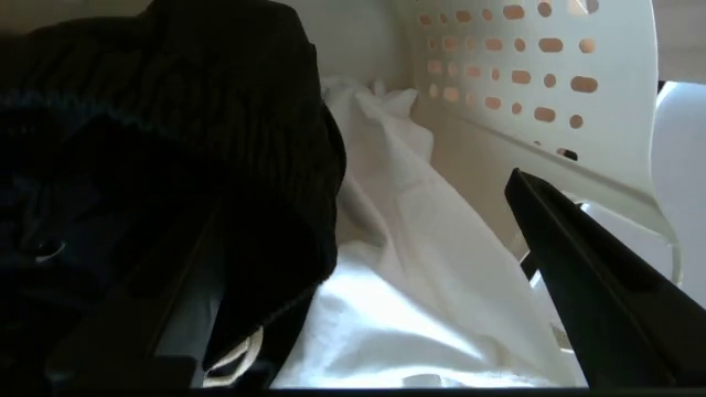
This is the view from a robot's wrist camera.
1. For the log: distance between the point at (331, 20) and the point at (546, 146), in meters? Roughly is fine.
about 0.31 m
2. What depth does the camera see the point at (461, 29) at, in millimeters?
about 445 mm
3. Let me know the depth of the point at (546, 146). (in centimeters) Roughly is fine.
about 38 cm
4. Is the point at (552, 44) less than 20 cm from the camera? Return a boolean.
false
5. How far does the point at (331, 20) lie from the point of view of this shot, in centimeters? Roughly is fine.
about 47 cm
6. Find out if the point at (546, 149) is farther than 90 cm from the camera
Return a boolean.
false
